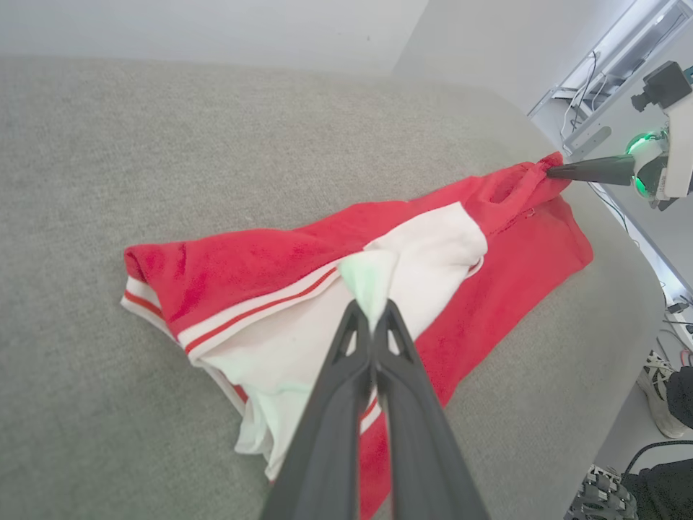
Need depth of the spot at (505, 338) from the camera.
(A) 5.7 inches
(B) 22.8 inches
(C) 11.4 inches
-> C
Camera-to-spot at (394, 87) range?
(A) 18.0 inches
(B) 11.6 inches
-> A
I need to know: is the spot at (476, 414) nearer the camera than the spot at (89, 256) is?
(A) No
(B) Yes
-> A
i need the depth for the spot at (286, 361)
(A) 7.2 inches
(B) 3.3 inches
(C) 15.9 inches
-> A
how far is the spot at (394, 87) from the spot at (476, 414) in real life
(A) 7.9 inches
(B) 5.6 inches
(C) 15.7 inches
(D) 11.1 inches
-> C
